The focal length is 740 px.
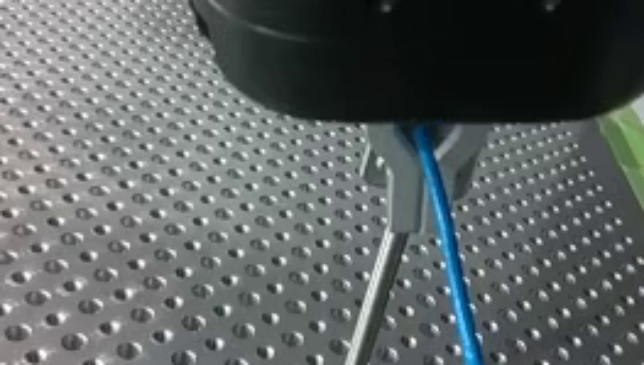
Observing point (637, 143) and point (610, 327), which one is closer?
point (610, 327)

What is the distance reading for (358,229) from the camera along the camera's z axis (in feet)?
1.27

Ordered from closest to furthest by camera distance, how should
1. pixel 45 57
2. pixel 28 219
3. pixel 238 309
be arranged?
1. pixel 238 309
2. pixel 28 219
3. pixel 45 57

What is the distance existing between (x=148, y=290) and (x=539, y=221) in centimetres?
22.9

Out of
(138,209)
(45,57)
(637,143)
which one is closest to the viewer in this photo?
(138,209)

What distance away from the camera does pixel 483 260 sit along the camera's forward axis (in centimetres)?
38.0

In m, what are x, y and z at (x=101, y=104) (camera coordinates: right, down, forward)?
(-0.128, -0.046, 0.442)

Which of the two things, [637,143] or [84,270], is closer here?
[84,270]

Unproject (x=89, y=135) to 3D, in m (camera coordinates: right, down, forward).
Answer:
(-0.125, -0.025, 0.409)

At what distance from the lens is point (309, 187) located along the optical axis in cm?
41.1

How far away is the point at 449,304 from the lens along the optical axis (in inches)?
13.53

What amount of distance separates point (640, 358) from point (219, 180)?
0.23 meters

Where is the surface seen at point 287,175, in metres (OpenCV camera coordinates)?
(-0.019, -0.004, 0.418)

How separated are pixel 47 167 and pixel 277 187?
11.5 centimetres

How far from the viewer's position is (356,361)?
0.25 meters

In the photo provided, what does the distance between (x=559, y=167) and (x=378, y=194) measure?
15.4 centimetres

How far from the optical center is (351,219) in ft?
1.28

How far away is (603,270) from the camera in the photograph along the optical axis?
0.40 metres

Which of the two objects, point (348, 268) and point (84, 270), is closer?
point (84, 270)

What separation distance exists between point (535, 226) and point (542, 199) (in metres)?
0.04

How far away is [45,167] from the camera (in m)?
0.38

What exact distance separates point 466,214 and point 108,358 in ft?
0.71

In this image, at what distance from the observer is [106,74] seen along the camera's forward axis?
47.8 cm
